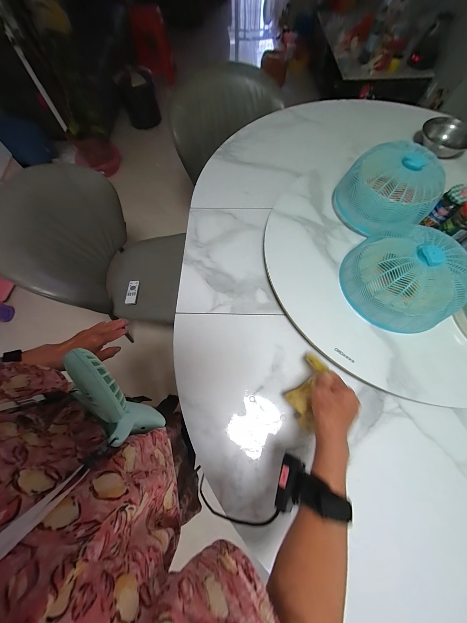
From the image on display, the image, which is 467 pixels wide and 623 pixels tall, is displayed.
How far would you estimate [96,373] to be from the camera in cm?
18.3

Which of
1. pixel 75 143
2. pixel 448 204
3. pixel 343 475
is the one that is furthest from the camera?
pixel 75 143

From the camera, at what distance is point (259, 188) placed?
66.6 centimetres

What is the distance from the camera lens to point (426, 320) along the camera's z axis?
42.8cm

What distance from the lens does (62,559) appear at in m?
0.116

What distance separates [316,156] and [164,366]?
129.9cm

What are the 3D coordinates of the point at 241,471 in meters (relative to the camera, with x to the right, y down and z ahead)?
(0.015, 0.303, 0.401)

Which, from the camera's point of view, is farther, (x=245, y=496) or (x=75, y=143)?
(x=75, y=143)

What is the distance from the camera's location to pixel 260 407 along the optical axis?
444mm

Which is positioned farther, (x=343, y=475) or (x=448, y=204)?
(x=448, y=204)

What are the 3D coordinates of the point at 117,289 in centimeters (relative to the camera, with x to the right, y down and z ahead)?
(-48.6, -9.4, 89.1)

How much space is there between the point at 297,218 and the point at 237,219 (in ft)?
0.570

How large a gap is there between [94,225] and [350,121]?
104.4cm

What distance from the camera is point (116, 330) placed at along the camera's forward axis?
1.504ft

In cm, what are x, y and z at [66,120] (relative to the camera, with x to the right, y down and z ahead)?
(-129.5, -148.0, 163.9)

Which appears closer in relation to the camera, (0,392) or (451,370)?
(0,392)

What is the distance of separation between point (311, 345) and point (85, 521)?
1.425 ft

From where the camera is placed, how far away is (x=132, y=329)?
1.263 meters

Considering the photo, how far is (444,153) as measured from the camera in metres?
0.698

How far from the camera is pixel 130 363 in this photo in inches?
49.31

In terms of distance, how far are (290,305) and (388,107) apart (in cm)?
86.5

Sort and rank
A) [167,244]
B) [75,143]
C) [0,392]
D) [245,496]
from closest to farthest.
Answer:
[0,392] → [245,496] → [167,244] → [75,143]

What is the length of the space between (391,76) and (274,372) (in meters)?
2.252
